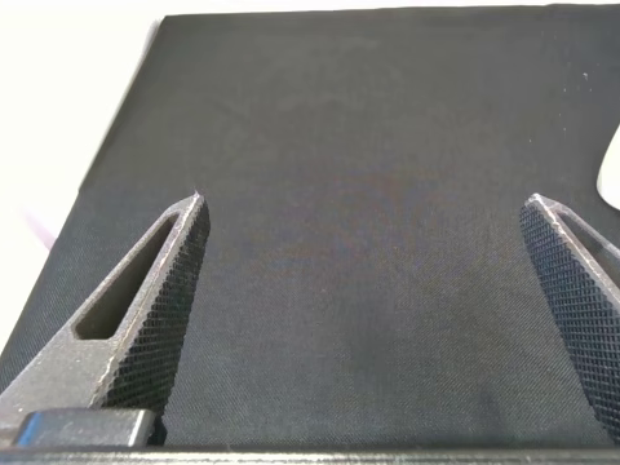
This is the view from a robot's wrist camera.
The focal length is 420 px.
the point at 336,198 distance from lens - 40 centimetres
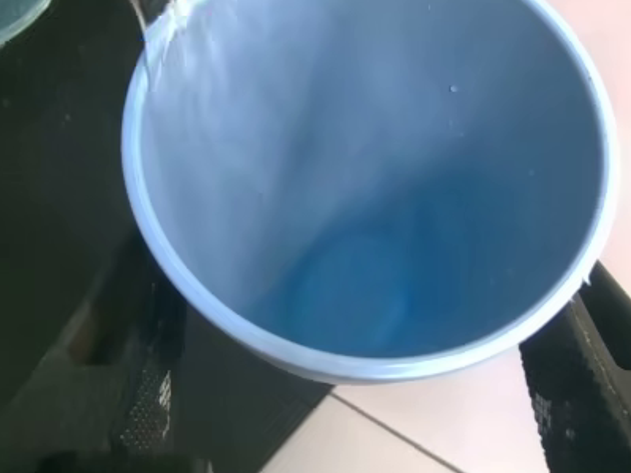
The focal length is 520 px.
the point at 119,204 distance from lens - 27 centimetres
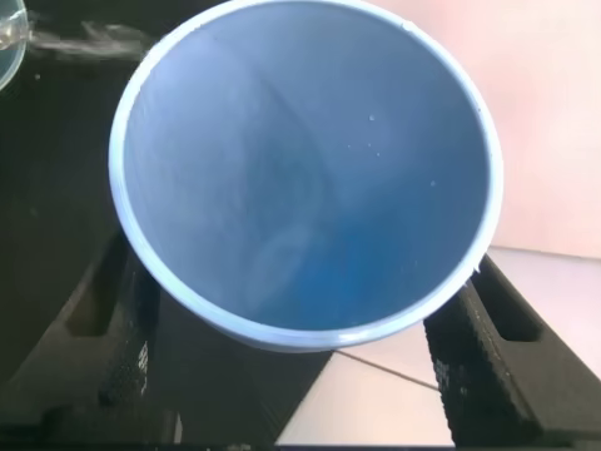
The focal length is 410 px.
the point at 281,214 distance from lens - 14 centimetres
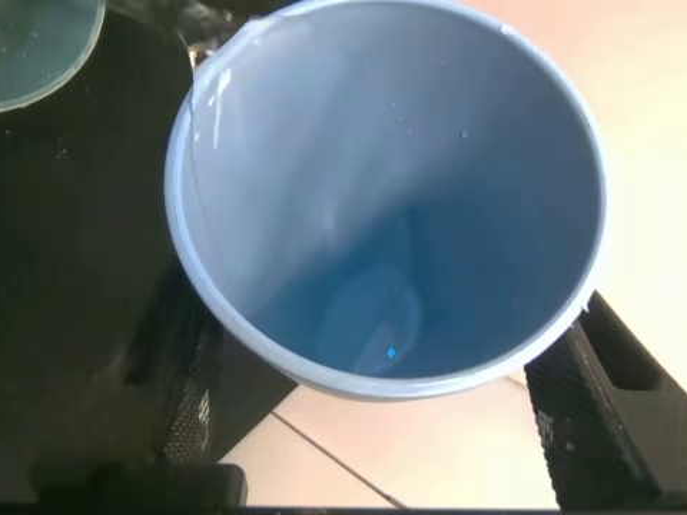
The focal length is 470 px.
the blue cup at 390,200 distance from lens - 13 centimetres
